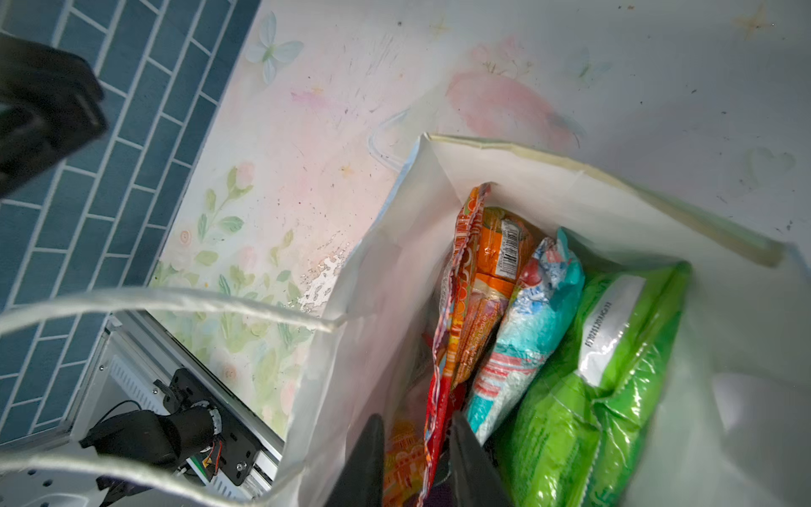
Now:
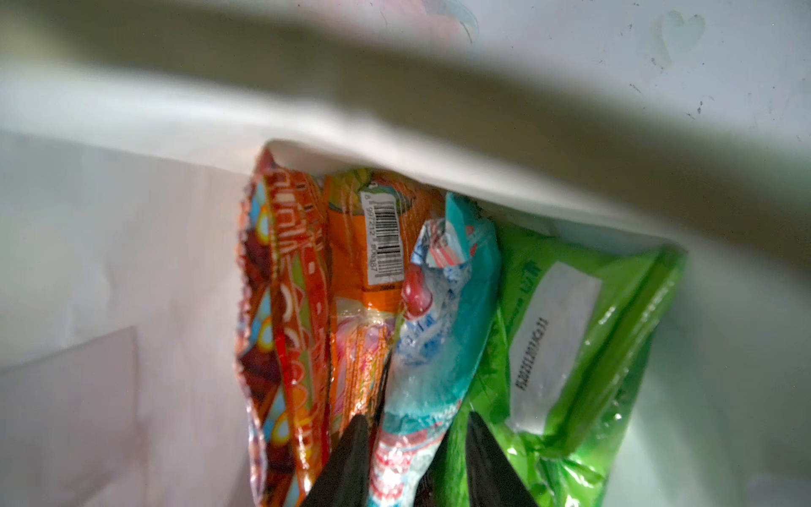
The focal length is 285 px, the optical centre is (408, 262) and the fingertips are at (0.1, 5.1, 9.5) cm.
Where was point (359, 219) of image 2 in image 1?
[498, 235]
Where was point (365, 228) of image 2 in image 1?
[500, 241]
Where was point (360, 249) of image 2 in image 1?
[495, 252]
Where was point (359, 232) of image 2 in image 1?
[496, 242]
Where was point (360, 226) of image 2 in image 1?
[497, 239]
